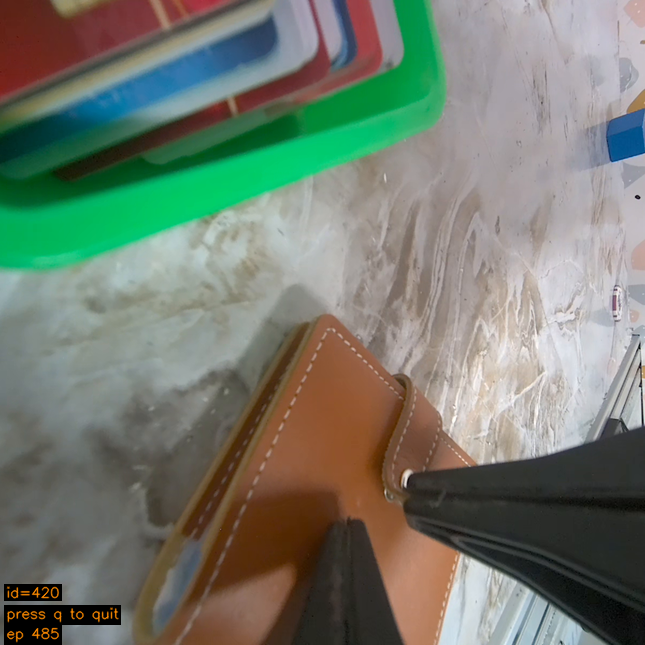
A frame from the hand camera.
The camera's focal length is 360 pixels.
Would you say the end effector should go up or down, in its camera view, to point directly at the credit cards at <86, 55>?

up

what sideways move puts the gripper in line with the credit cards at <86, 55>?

left 1.4 inches

